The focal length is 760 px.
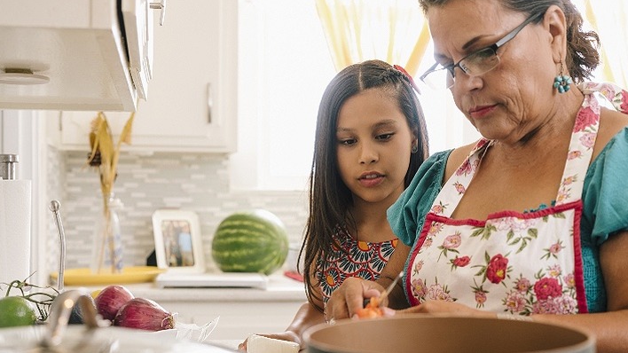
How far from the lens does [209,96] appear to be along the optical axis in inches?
116

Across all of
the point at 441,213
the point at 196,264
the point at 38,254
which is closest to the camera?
the point at 441,213

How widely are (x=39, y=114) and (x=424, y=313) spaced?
6.98 ft

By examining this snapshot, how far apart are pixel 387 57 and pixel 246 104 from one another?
2.21 feet

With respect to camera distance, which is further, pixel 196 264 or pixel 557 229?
pixel 196 264

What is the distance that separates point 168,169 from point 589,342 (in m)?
2.93

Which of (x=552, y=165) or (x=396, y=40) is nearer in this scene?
(x=552, y=165)

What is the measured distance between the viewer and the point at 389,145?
1.79m

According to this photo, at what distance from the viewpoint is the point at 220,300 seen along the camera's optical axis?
2.65 m

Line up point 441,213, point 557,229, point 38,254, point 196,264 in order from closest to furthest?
point 557,229
point 441,213
point 38,254
point 196,264

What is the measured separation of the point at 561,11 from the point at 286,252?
198 cm

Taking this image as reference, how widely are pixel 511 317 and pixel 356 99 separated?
51.2 inches

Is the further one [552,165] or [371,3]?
[371,3]

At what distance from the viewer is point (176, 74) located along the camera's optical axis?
2.97m

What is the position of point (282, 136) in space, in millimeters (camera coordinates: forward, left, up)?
(3504, 145, 186)

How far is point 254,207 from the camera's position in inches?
132

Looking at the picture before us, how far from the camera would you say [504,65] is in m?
1.15

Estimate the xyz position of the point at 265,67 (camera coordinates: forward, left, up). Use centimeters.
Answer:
(347, 22, 50)

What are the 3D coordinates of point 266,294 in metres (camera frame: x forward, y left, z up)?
(2.65, 0.17, -0.41)

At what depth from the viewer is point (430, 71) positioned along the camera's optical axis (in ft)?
4.57

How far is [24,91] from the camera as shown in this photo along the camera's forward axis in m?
1.44

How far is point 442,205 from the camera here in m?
1.32

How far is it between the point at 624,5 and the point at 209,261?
2.16 metres
